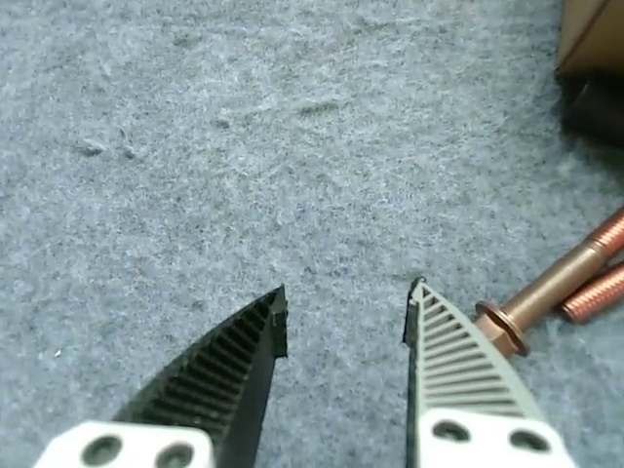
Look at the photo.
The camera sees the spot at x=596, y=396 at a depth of 13.6 cm.
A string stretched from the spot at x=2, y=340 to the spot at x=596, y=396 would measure 21.7 cm.
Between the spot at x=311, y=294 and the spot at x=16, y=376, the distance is 12.2 cm.
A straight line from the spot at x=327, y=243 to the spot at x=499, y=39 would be 10.0 cm long.
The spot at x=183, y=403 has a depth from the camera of 8.6 cm.
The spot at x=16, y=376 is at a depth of 17.3 cm.
